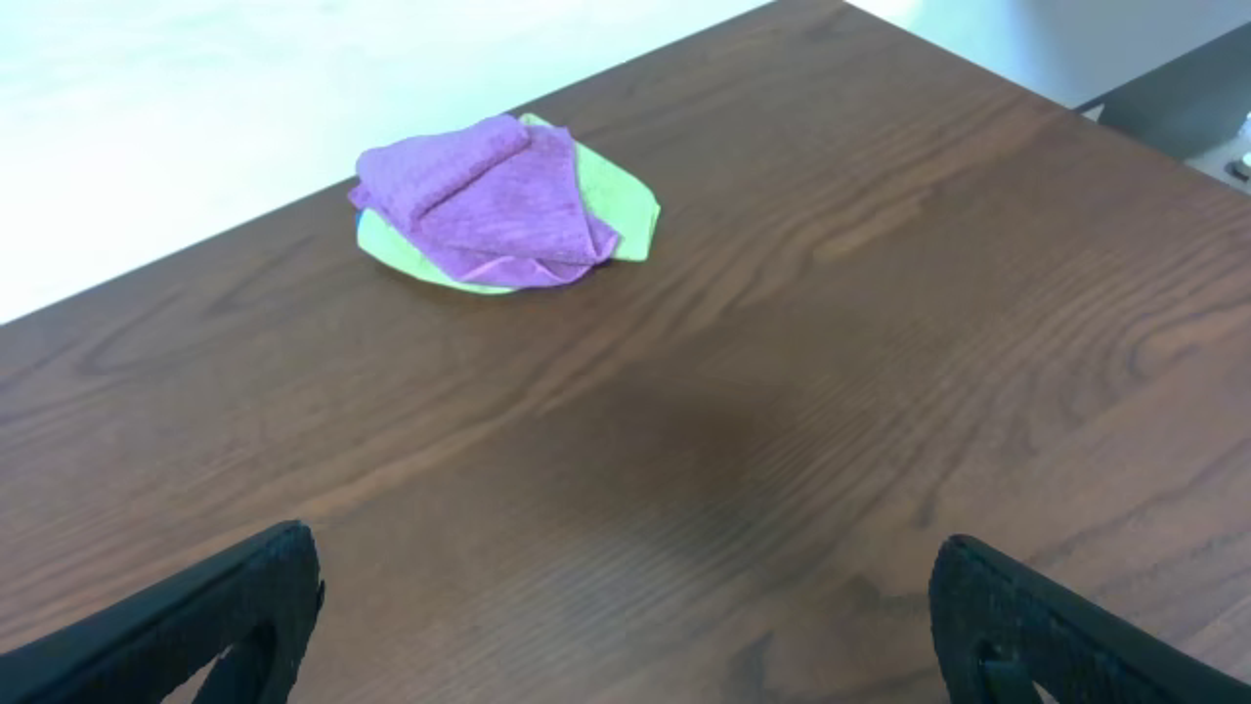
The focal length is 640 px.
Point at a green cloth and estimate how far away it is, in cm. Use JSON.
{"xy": [618, 198], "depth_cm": 48.5}
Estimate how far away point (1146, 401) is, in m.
0.36
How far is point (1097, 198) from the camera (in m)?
0.46
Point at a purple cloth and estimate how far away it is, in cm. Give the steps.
Position in the image: (472, 188)
Opposite edges: (462, 131), (501, 285)
Size in the image = √((501 − 462)² + (285 − 131)²) = 159 px
Real size ≈ 12.2 cm
Depth = focal length × real size / size in the image = 640 × 12.2 / 159 = 49.1 cm
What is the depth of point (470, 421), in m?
0.41
